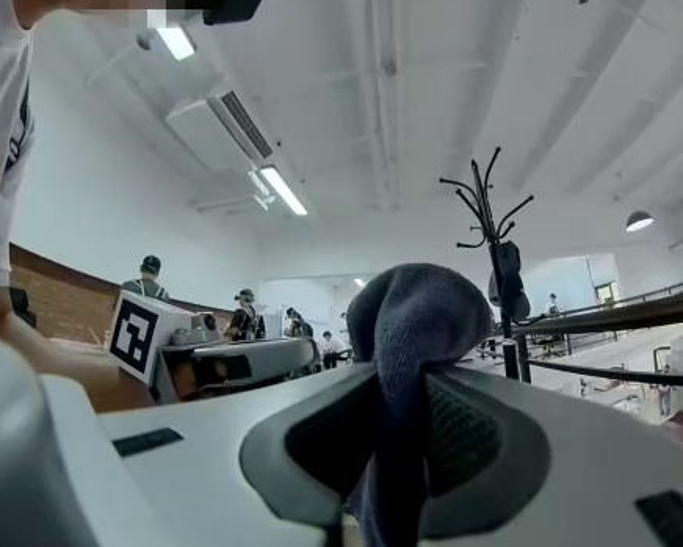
<question>The spot at pixel (566, 148) — depth?</question>
<answer>Approx. 8.2 ft</answer>
<question>0.2 ft: is the dark blue cloth @ (409, 320) farther than that from the camera? Answer yes or no.</question>
<answer>Yes</answer>
<question>does the spot at pixel (390, 171) sit closer to the lens than the spot at pixel (227, 243) does
Answer yes or no.</question>
<answer>Yes</answer>
<question>distance camera the spot at pixel (329, 317)</question>
<answer>Approx. 18.6 ft</answer>
